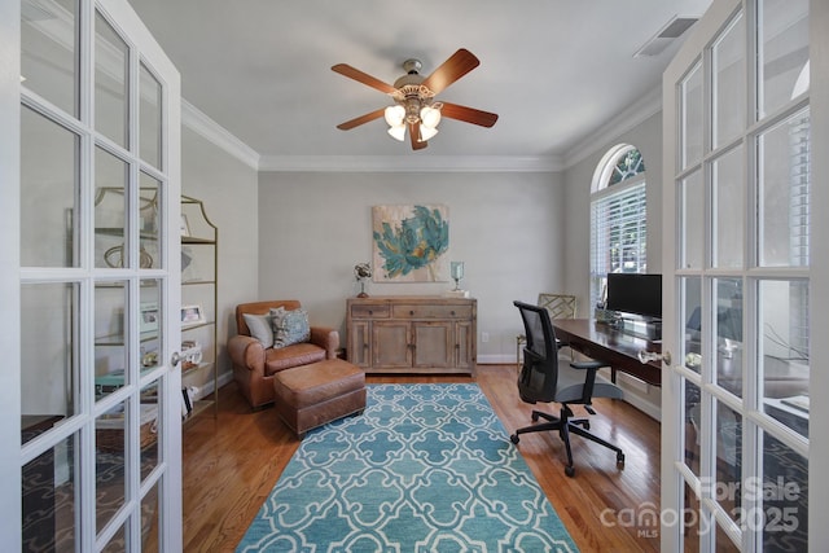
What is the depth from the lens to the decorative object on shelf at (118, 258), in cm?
84.6
